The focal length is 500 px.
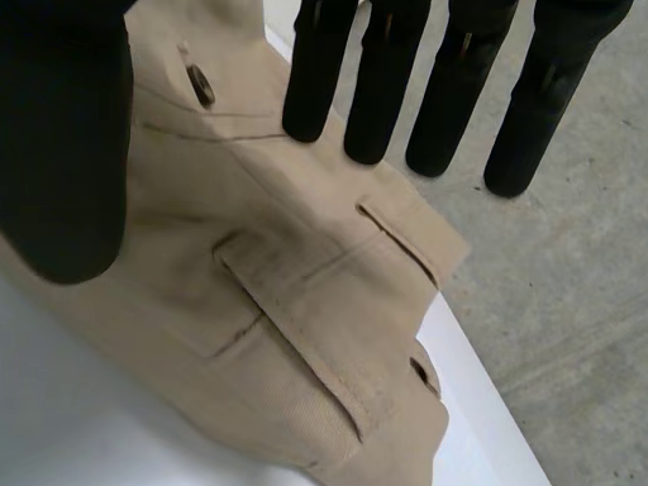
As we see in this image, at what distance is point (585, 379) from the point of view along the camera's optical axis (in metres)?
0.48

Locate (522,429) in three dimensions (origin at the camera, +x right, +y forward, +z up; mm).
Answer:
(199, 497, -187)

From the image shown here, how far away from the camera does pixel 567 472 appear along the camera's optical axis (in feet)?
1.53

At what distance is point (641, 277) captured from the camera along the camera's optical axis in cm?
47.6

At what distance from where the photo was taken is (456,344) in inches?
19.49

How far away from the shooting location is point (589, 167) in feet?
1.73

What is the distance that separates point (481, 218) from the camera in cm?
57.5

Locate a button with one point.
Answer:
(199, 84)

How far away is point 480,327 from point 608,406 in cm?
14.0

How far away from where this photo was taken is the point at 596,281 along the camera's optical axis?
0.50 meters

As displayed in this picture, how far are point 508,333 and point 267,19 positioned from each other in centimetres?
52.3

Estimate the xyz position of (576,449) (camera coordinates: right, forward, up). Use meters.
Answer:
(0.239, 0.469, -0.196)

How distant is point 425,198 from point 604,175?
0.634ft

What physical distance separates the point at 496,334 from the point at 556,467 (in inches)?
5.40

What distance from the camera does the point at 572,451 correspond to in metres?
0.47
